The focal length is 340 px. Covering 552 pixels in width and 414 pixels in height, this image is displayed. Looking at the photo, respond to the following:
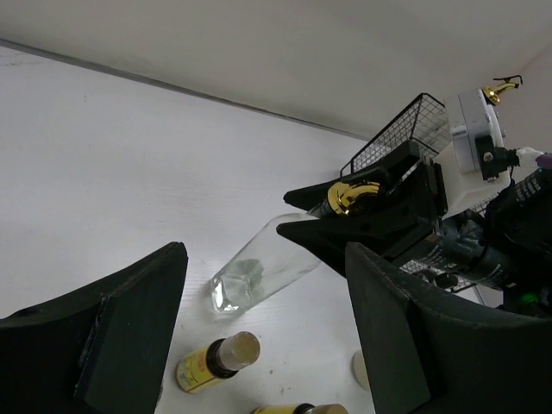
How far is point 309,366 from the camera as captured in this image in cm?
47.1

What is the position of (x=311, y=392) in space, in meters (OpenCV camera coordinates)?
(0.045, 0.245, 0.453)

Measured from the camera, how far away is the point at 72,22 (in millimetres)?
496

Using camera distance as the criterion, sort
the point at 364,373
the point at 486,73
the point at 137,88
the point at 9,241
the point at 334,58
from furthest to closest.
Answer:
1. the point at 486,73
2. the point at 334,58
3. the point at 137,88
4. the point at 364,373
5. the point at 9,241

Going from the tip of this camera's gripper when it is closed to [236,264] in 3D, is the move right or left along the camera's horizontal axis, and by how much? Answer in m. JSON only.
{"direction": "left", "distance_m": 0.042}

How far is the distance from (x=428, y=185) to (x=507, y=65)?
2.611 ft

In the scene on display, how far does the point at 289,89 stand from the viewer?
2.319 ft

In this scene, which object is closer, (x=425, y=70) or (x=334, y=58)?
(x=334, y=58)

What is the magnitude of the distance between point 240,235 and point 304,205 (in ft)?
0.746

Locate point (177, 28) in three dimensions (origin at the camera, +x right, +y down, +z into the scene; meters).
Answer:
(-0.163, -0.296, 0.539)

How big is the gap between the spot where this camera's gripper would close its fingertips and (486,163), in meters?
0.152

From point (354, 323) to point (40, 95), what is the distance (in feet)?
1.906

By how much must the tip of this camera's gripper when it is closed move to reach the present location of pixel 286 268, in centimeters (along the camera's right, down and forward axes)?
(1.4, 4.0, 18.4)

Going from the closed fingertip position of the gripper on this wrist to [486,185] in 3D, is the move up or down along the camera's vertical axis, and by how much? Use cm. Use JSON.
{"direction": "up", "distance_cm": 3.3}

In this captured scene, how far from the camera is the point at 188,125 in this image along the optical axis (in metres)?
0.585

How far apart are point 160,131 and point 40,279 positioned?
28.3 centimetres

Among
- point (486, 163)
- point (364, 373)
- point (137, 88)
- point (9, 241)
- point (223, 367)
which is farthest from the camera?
point (137, 88)

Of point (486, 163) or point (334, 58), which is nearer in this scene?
point (486, 163)

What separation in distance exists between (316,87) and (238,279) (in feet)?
1.620

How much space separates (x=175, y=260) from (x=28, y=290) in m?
0.319

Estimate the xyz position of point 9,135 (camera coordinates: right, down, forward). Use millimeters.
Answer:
(-341, -96, 423)

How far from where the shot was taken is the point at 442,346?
63mm

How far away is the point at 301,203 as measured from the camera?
31.5 cm

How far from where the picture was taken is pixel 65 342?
6.5 cm

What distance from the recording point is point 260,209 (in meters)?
0.570

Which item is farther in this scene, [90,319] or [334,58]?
[334,58]

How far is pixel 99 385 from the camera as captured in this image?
7.8 cm
